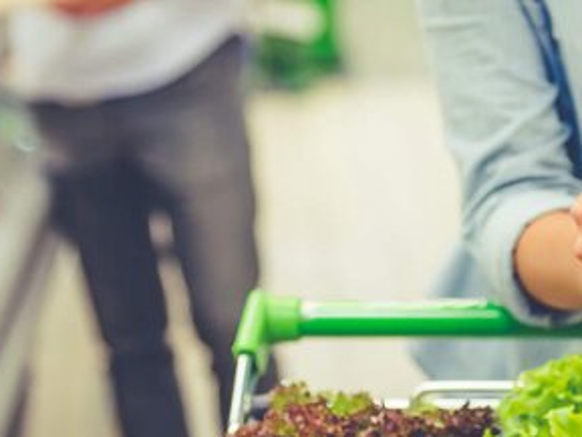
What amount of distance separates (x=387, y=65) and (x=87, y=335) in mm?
4983

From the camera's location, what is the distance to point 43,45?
2.83m

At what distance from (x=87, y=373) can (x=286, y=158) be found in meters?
2.96

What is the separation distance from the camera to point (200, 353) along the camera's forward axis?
15.2 feet

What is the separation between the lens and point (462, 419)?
1241 millimetres

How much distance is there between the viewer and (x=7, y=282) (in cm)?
281

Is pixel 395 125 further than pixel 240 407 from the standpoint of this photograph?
Yes

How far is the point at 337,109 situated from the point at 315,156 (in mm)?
975

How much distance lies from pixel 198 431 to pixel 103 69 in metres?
1.44

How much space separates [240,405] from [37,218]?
1.97m

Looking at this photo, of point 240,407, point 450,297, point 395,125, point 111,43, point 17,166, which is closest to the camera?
point 240,407

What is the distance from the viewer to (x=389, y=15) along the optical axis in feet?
36.7

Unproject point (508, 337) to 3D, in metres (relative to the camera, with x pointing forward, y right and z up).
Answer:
(1.40, 0.22, -0.12)

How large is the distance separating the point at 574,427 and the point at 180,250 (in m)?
1.80

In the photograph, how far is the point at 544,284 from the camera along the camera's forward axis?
134 cm

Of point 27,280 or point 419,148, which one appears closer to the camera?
point 27,280

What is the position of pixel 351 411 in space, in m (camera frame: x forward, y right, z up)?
(1.26, 0.05, -0.17)

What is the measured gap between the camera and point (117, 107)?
2.84m

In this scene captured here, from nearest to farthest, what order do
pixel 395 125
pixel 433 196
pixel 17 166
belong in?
pixel 17 166, pixel 433 196, pixel 395 125

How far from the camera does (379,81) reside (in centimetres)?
867

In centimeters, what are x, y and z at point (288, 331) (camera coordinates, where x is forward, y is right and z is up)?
(141, 0, -11)

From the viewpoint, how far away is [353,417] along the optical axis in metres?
1.24

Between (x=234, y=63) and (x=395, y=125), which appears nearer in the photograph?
(x=234, y=63)
